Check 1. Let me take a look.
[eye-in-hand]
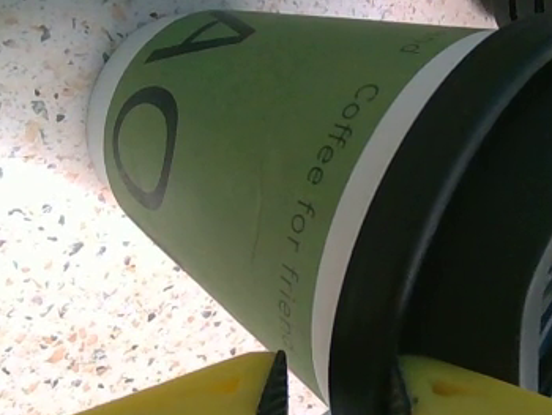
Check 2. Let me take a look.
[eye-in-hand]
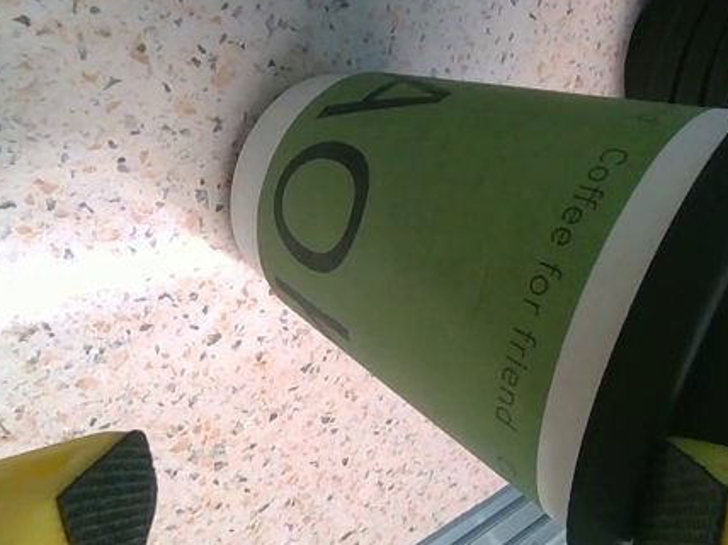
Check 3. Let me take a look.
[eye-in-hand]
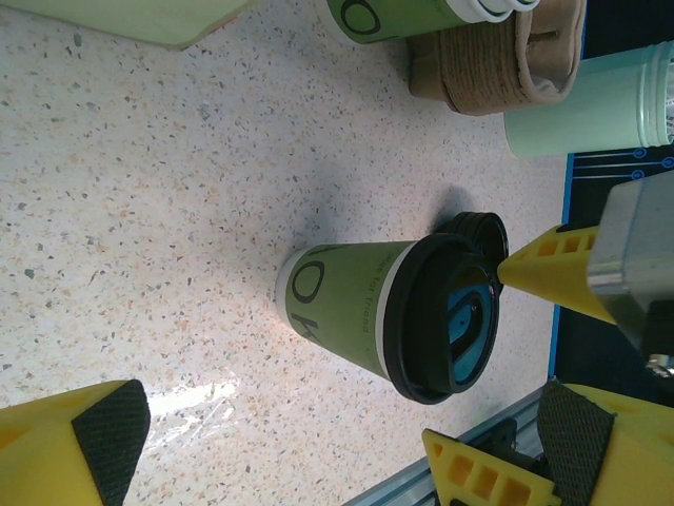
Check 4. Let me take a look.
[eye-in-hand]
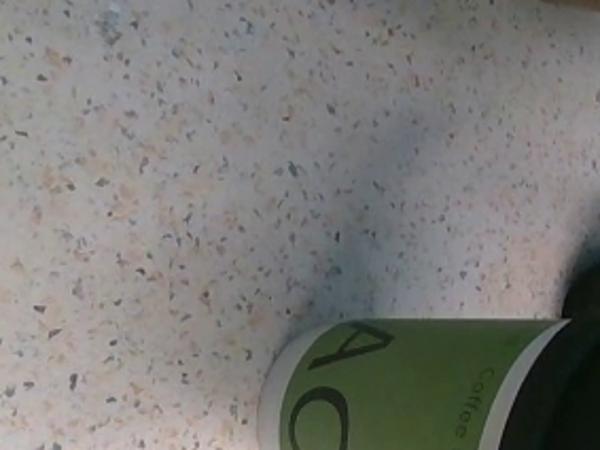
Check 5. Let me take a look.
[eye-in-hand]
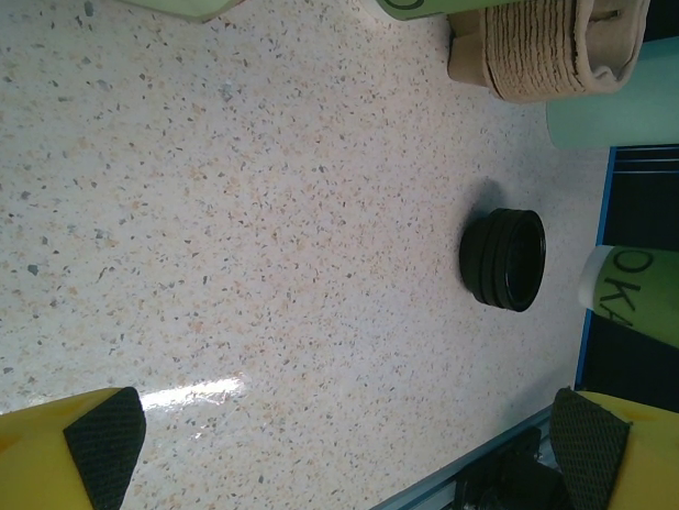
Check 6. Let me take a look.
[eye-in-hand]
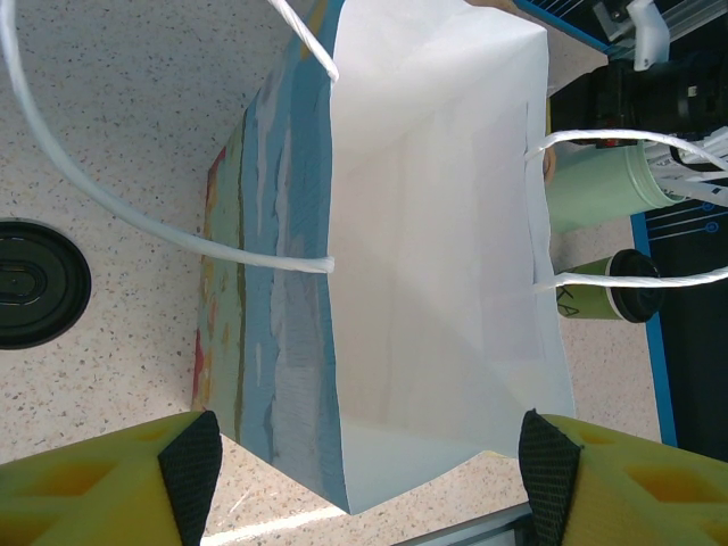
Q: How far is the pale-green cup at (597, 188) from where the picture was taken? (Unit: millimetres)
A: Approx. 544 mm.
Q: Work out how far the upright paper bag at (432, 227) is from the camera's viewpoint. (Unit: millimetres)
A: Approx. 277 mm.
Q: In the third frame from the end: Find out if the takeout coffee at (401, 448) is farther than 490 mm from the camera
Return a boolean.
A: False
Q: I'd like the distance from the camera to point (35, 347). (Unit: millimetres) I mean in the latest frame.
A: Approx. 310 mm.
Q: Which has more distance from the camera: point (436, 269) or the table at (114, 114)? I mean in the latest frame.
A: The table at (114, 114).
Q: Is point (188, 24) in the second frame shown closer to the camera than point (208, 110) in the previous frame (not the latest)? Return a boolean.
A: True
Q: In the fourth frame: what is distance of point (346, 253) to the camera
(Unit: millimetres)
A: Approx. 287 mm.
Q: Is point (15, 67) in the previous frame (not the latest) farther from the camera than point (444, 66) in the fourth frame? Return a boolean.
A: False
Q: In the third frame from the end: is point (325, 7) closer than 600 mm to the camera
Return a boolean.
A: True
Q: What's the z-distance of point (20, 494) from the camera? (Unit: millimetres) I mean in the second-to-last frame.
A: Approx. 60 mm.
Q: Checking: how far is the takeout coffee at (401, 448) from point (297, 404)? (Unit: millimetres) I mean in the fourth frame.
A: Approx. 49 mm.
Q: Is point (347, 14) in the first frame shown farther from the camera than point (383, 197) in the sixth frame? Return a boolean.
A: False
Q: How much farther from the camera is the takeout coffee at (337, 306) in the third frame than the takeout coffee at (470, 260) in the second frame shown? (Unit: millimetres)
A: 116 mm.
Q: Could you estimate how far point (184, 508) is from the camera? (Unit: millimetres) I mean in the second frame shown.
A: Approx. 200 mm.
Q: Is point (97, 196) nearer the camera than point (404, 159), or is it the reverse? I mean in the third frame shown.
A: Point (97, 196).
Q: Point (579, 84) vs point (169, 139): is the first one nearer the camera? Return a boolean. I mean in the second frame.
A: False
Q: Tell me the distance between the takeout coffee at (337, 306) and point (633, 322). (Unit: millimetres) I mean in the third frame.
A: Approx. 140 mm.
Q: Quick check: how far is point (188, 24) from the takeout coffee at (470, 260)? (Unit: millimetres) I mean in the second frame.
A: Approx. 85 mm.
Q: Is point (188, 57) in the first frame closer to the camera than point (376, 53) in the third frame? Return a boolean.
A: True
